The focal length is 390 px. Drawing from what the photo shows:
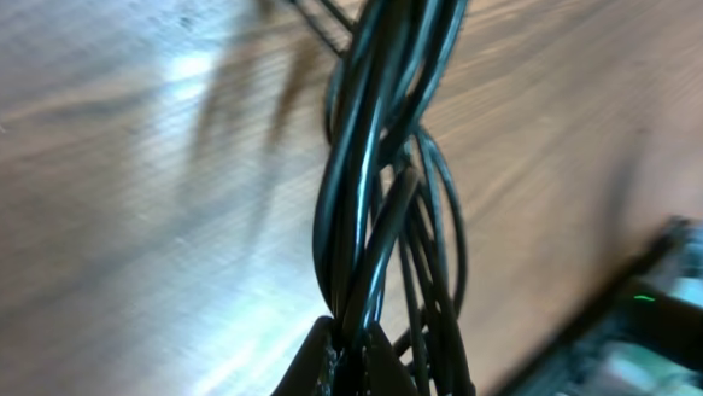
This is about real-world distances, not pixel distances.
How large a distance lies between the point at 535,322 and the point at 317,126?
1.020 feet

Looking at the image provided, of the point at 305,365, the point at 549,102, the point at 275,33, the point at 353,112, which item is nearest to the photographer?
the point at 305,365

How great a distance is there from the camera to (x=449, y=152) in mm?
278

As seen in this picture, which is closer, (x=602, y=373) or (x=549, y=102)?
(x=549, y=102)

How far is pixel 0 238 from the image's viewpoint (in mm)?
166

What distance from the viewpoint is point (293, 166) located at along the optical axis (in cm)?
22.3

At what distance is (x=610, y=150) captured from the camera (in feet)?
1.251

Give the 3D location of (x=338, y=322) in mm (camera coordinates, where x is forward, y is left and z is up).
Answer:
(86, 3, -27)

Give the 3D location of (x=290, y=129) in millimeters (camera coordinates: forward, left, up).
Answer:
(217, 34, 38)

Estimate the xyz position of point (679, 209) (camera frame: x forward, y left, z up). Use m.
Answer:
(0.493, -0.419, -0.015)

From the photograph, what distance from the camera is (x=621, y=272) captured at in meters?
0.453

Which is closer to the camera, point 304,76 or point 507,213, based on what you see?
point 304,76

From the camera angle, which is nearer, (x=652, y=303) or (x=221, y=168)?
(x=221, y=168)

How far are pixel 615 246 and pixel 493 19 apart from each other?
12.30 inches

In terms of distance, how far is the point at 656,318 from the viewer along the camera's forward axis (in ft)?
1.247

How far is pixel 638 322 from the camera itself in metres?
0.393

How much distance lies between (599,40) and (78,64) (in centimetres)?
37.7

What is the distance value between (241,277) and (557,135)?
28.2 centimetres

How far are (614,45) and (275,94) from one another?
31.6 centimetres

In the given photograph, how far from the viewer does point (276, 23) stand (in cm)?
20.0

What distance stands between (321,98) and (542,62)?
7.54 inches

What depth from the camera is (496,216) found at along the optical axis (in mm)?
321

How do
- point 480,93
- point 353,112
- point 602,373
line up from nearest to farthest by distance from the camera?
point 353,112
point 480,93
point 602,373
